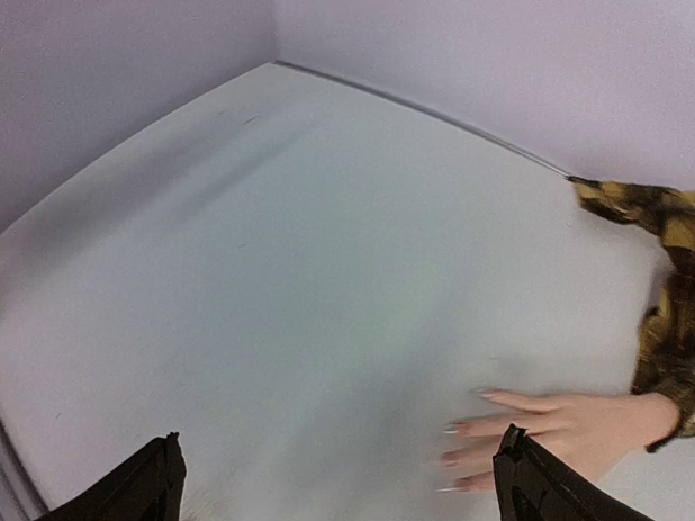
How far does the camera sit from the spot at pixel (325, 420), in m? The distance between the lens and the spot at pixel (325, 420) is 0.298 metres.
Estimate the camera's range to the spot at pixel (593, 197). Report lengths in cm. The distance from the camera to the spot at pixel (593, 197) is 47.0 centimetres.
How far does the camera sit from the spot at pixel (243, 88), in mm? Relative to the camera, the spot at pixel (243, 88) sits at a depth of 652 millimetres.
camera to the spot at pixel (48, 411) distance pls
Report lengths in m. The spot at pixel (48, 411) has a depth from the camera of 0.279 metres.
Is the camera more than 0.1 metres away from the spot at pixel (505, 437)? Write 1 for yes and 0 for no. 1
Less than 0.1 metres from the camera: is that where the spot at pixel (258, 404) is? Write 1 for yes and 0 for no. 0
